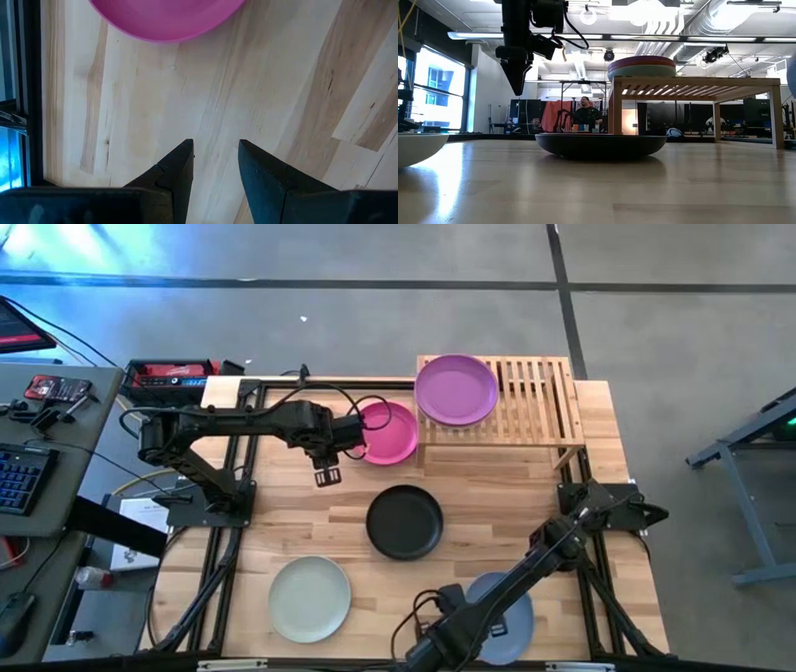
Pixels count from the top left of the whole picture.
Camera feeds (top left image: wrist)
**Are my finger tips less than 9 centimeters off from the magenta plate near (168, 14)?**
no

